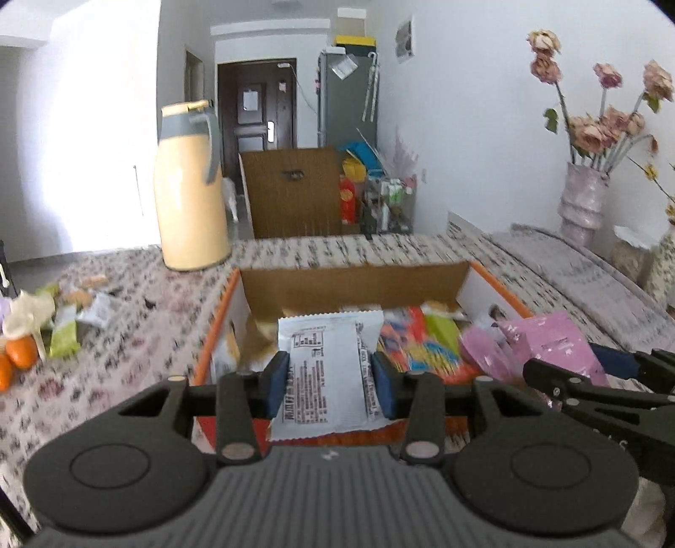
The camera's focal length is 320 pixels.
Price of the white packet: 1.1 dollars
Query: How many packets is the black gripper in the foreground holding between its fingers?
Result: It is holding one packet.
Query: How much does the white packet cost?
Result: The white packet costs 1.1 dollars.
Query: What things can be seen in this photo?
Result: A black gripper holding a white packet, an open box of snacks, a pale yellow jug, a vase of flowers, some oranges, a flowered tablecloth and a dark door are in view.
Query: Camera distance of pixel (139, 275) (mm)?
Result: ~521 mm.
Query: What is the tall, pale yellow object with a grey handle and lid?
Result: A thermos jug
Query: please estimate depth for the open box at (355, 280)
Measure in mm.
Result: ~412 mm.
